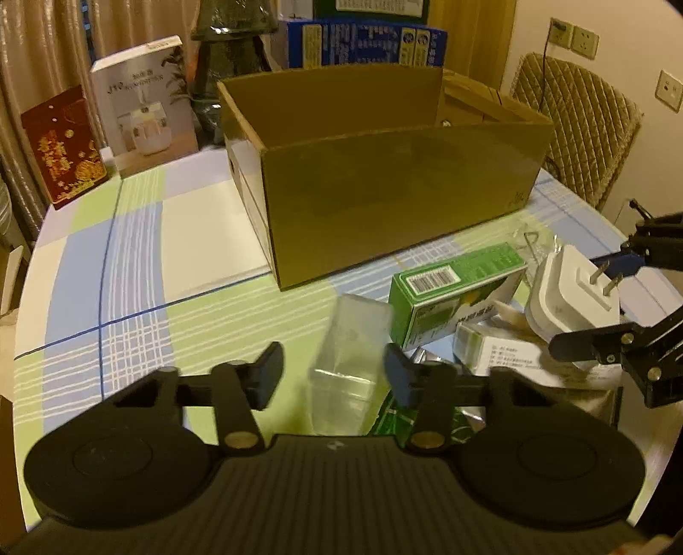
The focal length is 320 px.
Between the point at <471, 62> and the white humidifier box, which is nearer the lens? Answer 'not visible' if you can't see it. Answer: Closer: the white humidifier box
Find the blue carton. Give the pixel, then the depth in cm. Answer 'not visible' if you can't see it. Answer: <367, 42>, 42.6 centimetres
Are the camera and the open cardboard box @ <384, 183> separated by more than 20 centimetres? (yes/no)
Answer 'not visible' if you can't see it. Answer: Yes
